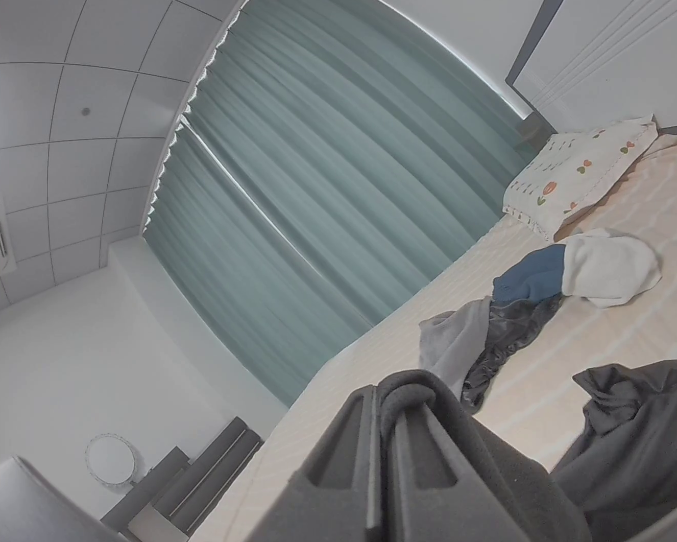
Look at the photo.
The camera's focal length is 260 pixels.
> Is pixel (137, 322) farther from the camera than pixel (348, 363)? Answer in JSON.
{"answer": true}
> depth of pixel (135, 285)
I need it in feet. Answer in JSON.
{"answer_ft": 8.5}
> What's the depth to pixel (192, 311) (feet)? Answer in JSON.
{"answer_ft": 9.4}
> How much further from the lens than pixel (545, 184) is pixel (330, 48) (feet)? Answer in JSON.
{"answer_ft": 2.7}
> i need the depth for pixel (486, 90)
I need it in feet. Answer in JSON.
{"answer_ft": 3.8}
> In three-dimensional space, how far apart are pixel (545, 184) and pixel (192, 311) (feet)? Answer in JSON.
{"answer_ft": 10.8}
> Q: distance between pixel (137, 322) and pixel (135, 285) (feet)? Answer in JSON.
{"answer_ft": 1.5}
